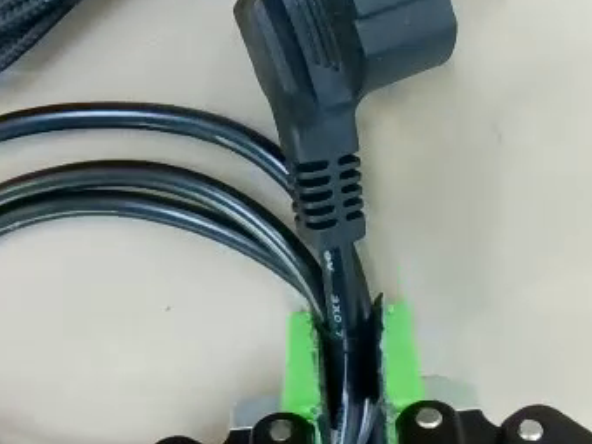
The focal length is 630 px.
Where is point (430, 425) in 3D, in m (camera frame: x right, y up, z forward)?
(0.023, -0.035, 0.104)

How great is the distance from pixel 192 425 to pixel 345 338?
69 millimetres

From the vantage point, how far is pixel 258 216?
153 mm

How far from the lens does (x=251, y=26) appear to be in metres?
0.115

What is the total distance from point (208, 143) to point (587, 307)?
11.1 centimetres

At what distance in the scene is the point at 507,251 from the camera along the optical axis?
15.7 cm

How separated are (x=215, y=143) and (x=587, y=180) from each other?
3.69 inches

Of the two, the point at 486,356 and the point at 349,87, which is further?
the point at 486,356

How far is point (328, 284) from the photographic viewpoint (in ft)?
0.464

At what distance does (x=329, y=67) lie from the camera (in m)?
0.114

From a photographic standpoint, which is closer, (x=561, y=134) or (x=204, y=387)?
(x=561, y=134)

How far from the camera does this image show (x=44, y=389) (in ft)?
0.608

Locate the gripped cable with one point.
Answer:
(336,239)

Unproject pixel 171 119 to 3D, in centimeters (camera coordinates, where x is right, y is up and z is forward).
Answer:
(-2.9, 2.4, 14.4)

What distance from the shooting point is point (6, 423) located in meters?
0.193

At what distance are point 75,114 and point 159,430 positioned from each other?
4.01 inches

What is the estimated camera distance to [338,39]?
0.111m

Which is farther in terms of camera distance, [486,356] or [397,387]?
[486,356]
